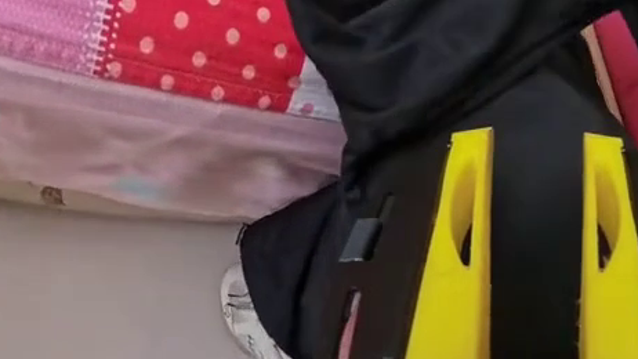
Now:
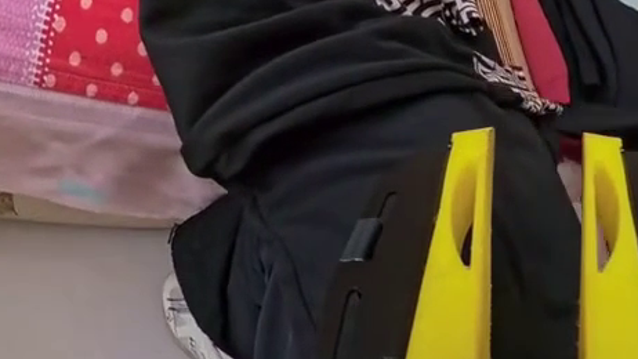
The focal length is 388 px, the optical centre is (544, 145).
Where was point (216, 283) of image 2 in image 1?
[290, 284]
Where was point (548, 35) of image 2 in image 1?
[629, 37]
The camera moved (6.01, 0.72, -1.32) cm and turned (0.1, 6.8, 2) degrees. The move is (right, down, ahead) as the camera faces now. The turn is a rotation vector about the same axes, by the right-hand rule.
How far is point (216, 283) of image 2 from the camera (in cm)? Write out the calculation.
Match in image 1: (290, 284)
Lens distortion: too large to triangulate
Depth: about 32.5 cm
